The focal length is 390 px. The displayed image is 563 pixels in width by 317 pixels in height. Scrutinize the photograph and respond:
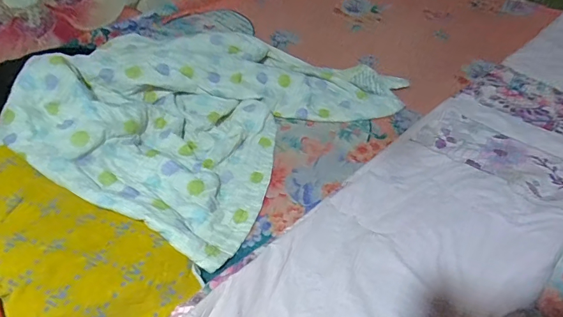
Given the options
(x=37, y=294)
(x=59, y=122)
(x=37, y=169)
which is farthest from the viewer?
(x=59, y=122)

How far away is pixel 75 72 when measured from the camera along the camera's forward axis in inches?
40.23

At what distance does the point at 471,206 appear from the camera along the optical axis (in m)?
0.773

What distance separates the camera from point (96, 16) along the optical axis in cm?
139.2

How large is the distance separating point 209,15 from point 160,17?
194mm

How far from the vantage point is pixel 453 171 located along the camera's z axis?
85.8cm

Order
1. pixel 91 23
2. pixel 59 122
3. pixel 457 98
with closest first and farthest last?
pixel 59 122 < pixel 457 98 < pixel 91 23

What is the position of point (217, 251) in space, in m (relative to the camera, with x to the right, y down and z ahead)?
(-0.125, 0.183, 0.766)

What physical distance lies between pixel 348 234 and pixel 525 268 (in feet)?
1.023

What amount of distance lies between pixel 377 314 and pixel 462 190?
0.344 meters

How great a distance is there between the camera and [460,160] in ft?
2.909

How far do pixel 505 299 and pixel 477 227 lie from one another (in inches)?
5.48

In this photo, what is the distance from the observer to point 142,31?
1.508 meters

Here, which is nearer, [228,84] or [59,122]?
[59,122]

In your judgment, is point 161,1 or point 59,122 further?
point 161,1

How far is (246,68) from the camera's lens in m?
1.183

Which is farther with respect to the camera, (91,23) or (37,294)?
(91,23)

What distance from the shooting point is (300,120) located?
111.6cm

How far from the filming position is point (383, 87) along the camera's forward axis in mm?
1160

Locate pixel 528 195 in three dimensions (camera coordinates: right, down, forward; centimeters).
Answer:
(50.2, 7.6, 77.9)

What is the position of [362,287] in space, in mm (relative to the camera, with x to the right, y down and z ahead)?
(139, 220, 659)

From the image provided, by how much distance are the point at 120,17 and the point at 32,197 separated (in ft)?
2.978

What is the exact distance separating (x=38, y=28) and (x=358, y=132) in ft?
3.617
